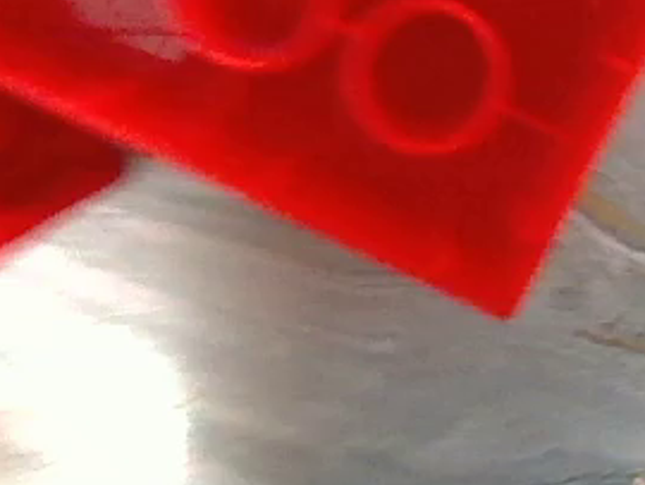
point (519,201) camera depth: 3.1 inches
distance from camera to point (235,206): 4.1 inches
point (77,63) z distance from camera: 3.2 inches
point (120,185) distance from lens: 4.1 inches
direct distance point (72,464)–point (493,381): 2.0 inches
point (493,381) distance from viewpoint: 4.2 inches
measured depth of point (130,175): 4.1 inches
